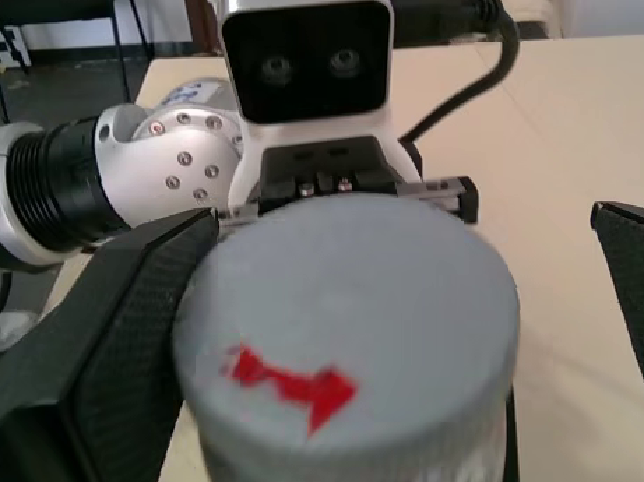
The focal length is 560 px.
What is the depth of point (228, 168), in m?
0.217
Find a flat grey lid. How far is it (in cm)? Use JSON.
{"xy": [348, 330], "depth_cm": 7.1}
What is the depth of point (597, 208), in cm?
10.1
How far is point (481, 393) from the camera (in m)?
0.065
